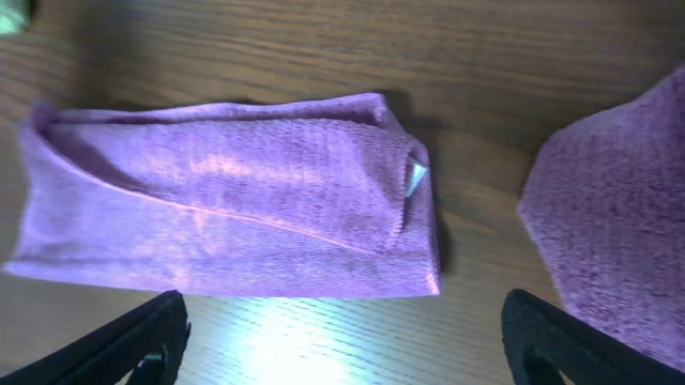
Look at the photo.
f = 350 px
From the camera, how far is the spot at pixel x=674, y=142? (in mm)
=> The depth is 119mm.
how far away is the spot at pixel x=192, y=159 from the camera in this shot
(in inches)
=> Its depth is about 8.6in.
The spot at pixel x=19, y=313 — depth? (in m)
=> It's 0.271m away.
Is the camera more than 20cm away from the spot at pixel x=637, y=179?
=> no
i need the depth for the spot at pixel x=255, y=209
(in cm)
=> 21.0cm.
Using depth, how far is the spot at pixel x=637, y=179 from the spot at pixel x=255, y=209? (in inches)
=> roughly 7.1in
